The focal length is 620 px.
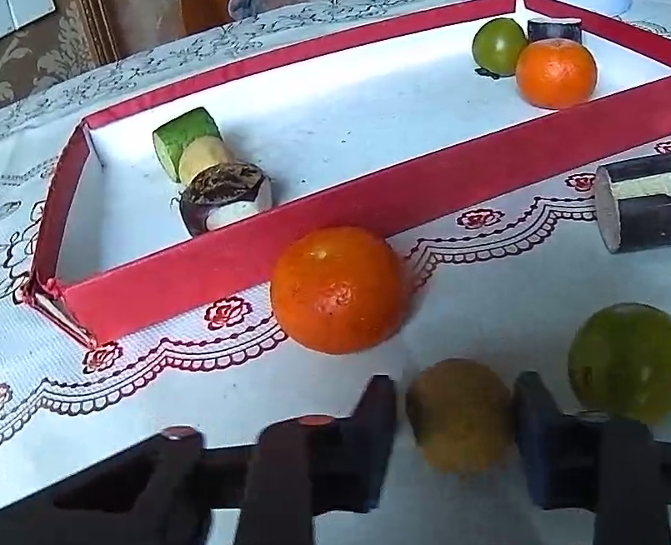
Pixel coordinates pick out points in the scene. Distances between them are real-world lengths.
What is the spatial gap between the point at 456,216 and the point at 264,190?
3.19 inches

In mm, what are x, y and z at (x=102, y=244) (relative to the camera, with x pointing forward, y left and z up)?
(292, 115, 12)

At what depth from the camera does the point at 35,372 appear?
0.229m

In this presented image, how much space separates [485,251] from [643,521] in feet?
0.542

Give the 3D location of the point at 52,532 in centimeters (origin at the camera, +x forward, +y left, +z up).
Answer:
(6.8, 3.7, -3.2)

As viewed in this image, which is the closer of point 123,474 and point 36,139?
point 123,474

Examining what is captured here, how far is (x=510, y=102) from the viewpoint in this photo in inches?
12.71

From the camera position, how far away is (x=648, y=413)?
0.139 metres

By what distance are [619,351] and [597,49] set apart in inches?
10.56

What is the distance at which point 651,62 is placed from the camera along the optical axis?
30.0 cm

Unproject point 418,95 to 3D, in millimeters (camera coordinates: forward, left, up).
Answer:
(352, -46, 103)

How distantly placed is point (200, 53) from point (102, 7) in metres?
0.608

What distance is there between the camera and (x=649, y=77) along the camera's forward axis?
0.999 ft

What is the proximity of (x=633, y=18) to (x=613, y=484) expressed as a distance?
1.520 ft

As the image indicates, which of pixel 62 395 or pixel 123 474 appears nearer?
pixel 123 474

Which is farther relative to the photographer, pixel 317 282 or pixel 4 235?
pixel 4 235

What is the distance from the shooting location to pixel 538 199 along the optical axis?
9.61 inches

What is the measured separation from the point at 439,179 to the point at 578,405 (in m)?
0.107

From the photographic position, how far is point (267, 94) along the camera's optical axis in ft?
1.255

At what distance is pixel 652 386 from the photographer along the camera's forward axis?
137 millimetres

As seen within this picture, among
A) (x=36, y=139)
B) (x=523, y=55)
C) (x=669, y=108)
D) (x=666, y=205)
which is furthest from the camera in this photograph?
(x=36, y=139)

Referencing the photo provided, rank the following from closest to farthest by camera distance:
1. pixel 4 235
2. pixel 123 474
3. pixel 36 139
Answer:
pixel 123 474
pixel 4 235
pixel 36 139

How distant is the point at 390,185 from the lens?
22.8 centimetres
